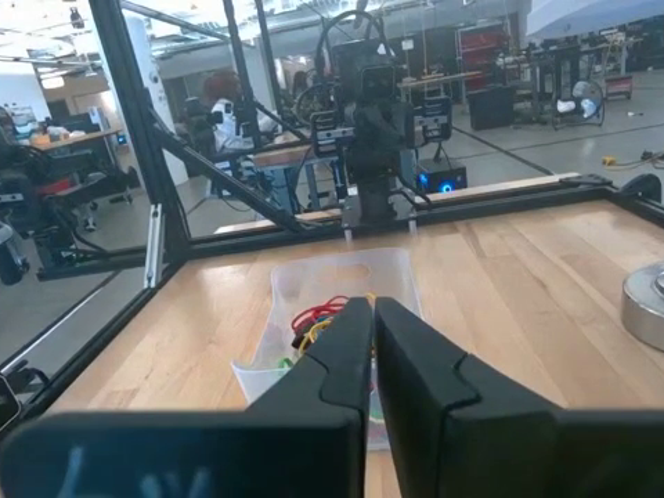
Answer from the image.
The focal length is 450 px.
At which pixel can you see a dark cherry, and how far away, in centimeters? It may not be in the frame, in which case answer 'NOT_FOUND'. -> NOT_FOUND
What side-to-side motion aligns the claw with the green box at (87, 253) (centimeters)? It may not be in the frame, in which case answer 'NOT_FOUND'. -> NOT_FOUND
